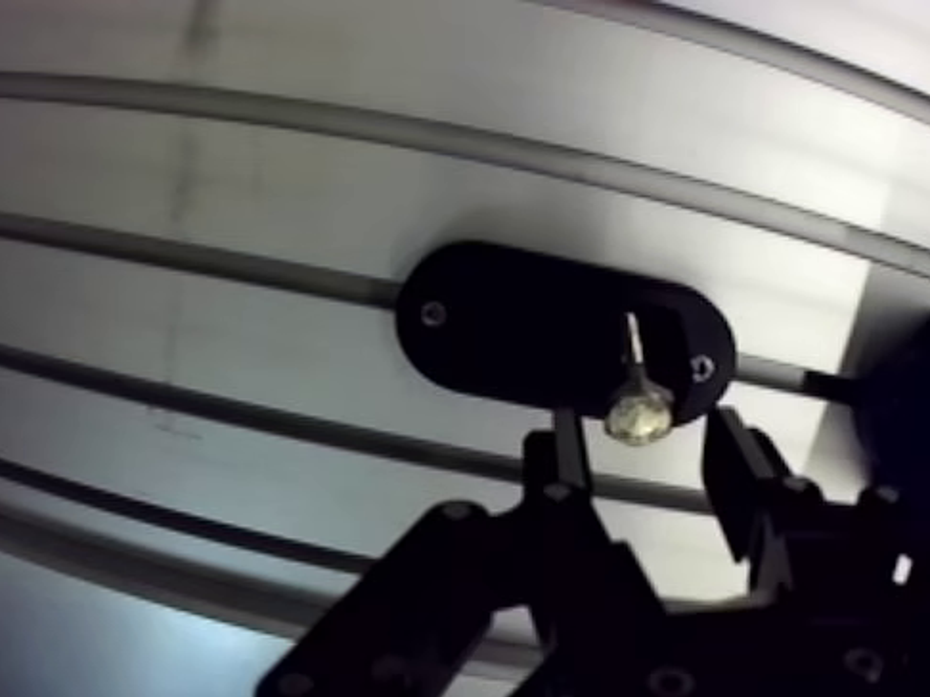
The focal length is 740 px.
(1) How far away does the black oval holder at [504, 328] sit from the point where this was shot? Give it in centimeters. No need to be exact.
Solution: 21 cm
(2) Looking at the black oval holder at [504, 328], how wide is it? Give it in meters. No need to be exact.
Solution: 0.04 m
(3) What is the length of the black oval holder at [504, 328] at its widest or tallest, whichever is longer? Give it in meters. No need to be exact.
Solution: 0.11 m
